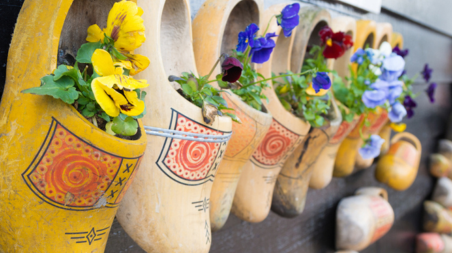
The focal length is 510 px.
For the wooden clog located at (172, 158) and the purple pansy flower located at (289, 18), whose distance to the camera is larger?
My answer is the purple pansy flower.
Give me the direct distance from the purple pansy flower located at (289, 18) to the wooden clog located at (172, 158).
Roughly 22.8 centimeters.
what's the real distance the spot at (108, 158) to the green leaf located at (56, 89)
It's about 6.6 centimeters.
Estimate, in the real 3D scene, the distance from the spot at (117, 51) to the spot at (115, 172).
~9.8 centimeters
